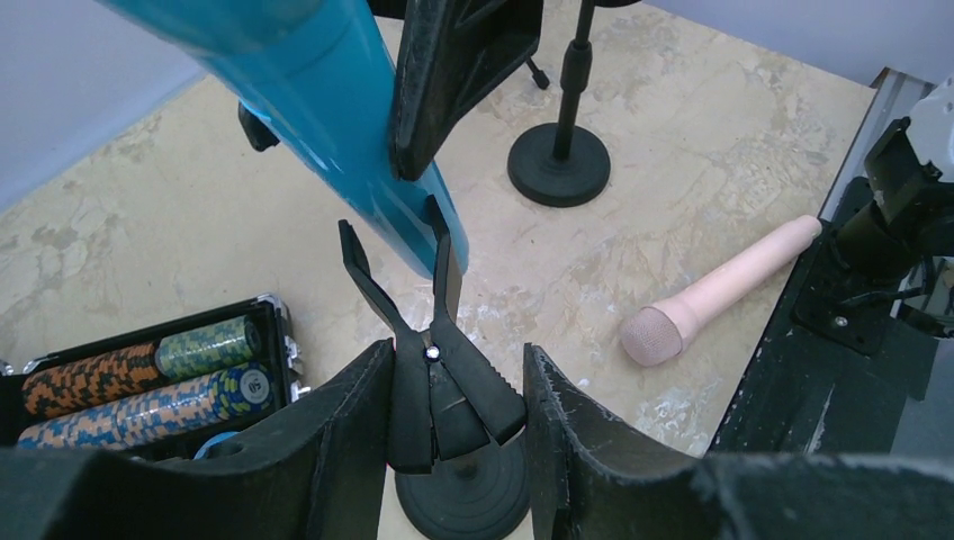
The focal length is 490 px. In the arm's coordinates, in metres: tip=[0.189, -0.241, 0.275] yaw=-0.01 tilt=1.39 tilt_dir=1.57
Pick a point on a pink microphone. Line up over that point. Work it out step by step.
Pink microphone: at (657, 332)
Where the gripper would land: (458, 353)
Gap right in the picture: about 0.139 m
Gap up in the picture: about 0.104 m
Picture right, in the arm's axes = (cos(yaw), sin(yaw)) = (cos(-0.01), sin(-0.01)) = (1.000, -0.010)
Picture up, in the arm's axes = (-sin(yaw), cos(yaw)) = (0.010, 1.000)
Move = gap right * picture right + gap up * picture up = 0.139 * (1.000, -0.010) + 0.104 * (0.010, 1.000) = (0.140, 0.103) m
New position = tip + move = (0.189, -0.241) + (0.140, 0.103) = (0.329, -0.138) m
Distance to move = sqrt(0.140^2 + 0.103^2) = 0.174 m
Lined up before the move (within 0.02 m)? 0.174 >= 0.02, so no
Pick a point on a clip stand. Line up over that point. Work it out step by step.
Clip stand: at (558, 162)
Where the gripper would land: (458, 353)
Gap right in the picture: about 0.079 m
Gap up in the picture: about 0.309 m
Picture right, in the arm's axes = (cos(yaw), sin(yaw)) = (cos(-0.01), sin(-0.01)) = (1.000, -0.010)
Picture up, in the arm's axes = (-sin(yaw), cos(yaw)) = (0.010, 1.000)
Move = gap right * picture right + gap up * picture up = 0.079 * (1.000, -0.010) + 0.309 * (0.010, 1.000) = (0.082, 0.308) m
New position = tip + move = (0.189, -0.241) + (0.082, 0.308) = (0.271, 0.067) m
Distance to move = sqrt(0.082^2 + 0.308^2) = 0.319 m
Lined up before the move (within 0.02 m)? 0.319 >= 0.02, so no
